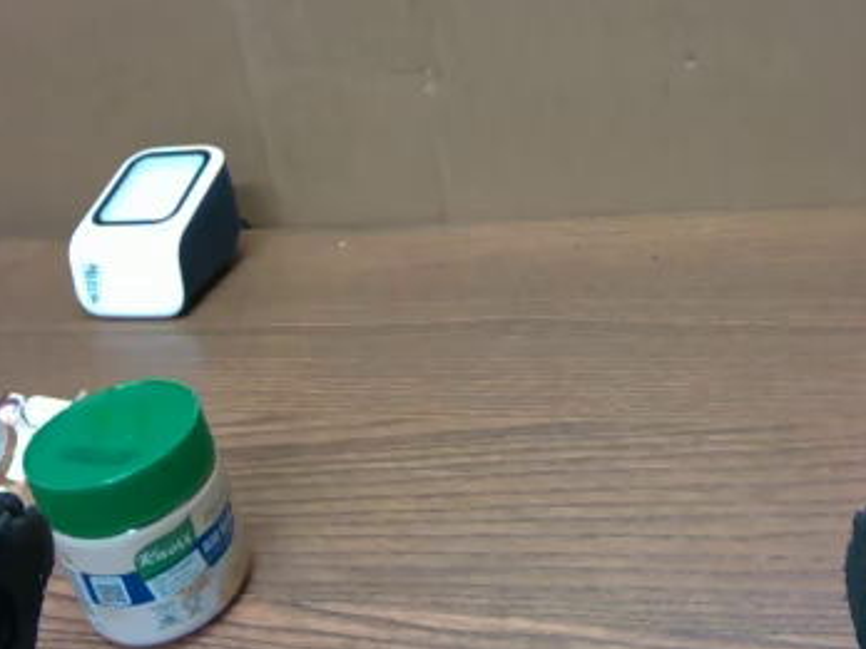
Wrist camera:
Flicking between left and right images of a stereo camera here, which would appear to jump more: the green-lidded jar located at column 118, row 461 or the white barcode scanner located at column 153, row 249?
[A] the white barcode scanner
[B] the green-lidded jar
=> B
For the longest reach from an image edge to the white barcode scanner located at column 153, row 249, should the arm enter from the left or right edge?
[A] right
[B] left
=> A
